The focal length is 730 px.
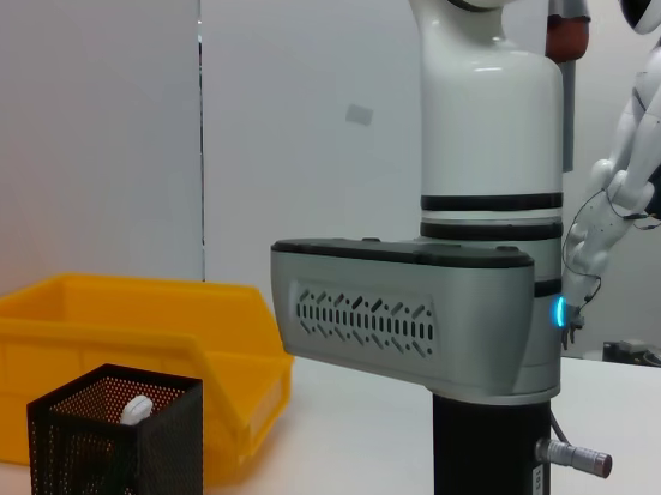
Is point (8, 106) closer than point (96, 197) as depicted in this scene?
Yes

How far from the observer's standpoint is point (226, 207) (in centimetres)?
91.4

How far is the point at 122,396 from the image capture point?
1.516 ft

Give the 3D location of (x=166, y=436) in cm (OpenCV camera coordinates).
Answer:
(-9.1, 10.5, 40.4)

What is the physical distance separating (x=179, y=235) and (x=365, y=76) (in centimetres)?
28.9

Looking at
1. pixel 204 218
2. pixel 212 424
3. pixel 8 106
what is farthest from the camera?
pixel 204 218

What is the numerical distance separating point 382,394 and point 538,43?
16.49 inches

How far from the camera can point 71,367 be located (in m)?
0.517

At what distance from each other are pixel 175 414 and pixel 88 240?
332 millimetres

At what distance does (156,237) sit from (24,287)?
0.221 m

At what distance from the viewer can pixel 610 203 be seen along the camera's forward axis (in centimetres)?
193.2

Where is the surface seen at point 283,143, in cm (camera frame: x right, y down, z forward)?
(-5.7, -12.7, 88.7)

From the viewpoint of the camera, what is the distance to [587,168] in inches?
98.88

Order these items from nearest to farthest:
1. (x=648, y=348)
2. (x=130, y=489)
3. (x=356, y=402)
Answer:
(x=130, y=489) < (x=356, y=402) < (x=648, y=348)

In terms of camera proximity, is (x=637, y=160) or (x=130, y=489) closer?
(x=130, y=489)

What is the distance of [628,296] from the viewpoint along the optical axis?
253.7 cm

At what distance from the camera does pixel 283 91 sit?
0.876 meters

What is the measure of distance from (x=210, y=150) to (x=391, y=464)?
0.482 metres

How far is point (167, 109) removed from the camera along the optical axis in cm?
82.2

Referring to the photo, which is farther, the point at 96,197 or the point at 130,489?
the point at 96,197

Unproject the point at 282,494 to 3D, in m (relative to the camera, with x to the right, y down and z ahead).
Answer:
(-0.034, 0.177, 0.525)

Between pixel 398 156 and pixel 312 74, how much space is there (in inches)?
5.54

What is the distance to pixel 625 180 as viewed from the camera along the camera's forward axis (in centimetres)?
189.8
